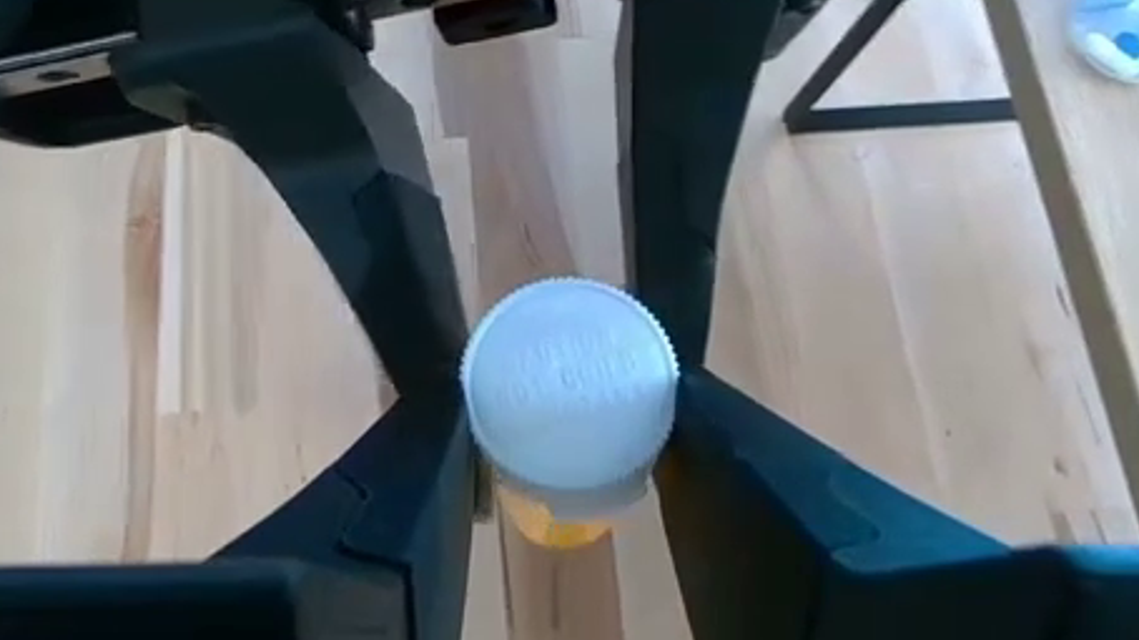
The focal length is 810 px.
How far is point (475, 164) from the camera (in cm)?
35.9
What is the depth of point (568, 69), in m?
0.375
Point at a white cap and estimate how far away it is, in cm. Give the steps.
Position in the image: (570, 370)
Edges: (569, 279), (569, 518)
Apparent size = 518 - 279 = 239 px
True size ≈ 2.8 cm
Depth = focal length · true size / apparent size = 810 · 2.8 / 239 = 9.5 cm
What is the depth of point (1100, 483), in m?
0.329
